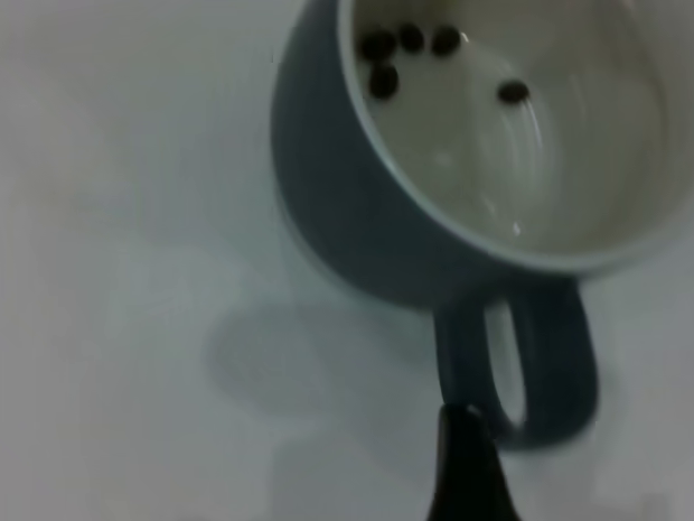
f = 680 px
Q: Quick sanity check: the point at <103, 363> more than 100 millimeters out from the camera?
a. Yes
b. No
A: a
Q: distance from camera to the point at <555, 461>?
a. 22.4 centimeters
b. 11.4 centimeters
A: a
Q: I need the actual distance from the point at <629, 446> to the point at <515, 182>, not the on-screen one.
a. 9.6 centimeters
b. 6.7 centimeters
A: a
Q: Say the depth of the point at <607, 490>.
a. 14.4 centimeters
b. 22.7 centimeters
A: b
